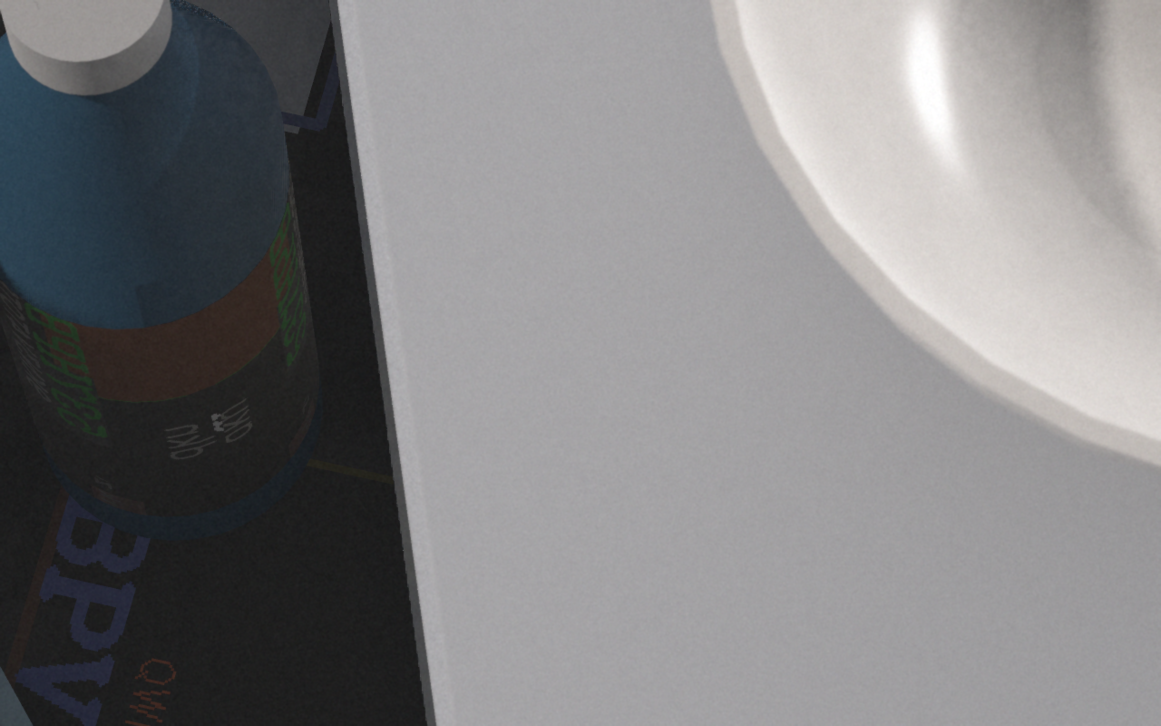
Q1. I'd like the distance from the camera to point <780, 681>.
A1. About 47.3 centimeters.

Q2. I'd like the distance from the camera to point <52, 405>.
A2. About 80.1 centimeters.

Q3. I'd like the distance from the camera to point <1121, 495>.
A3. About 48.3 centimeters.

